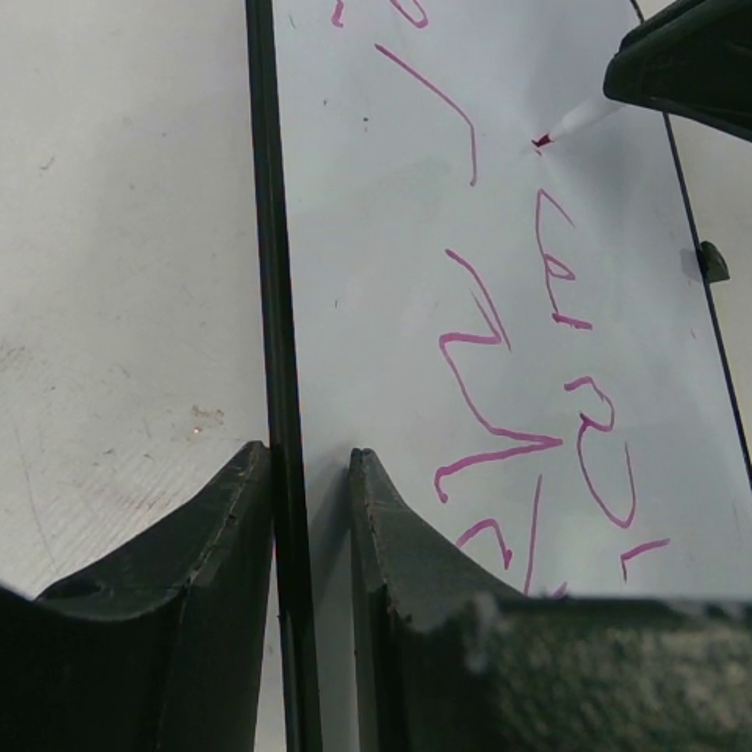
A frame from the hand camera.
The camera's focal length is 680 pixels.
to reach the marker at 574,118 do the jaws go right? yes
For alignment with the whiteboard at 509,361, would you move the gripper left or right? right
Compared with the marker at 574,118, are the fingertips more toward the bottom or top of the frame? bottom
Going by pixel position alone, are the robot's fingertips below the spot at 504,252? yes
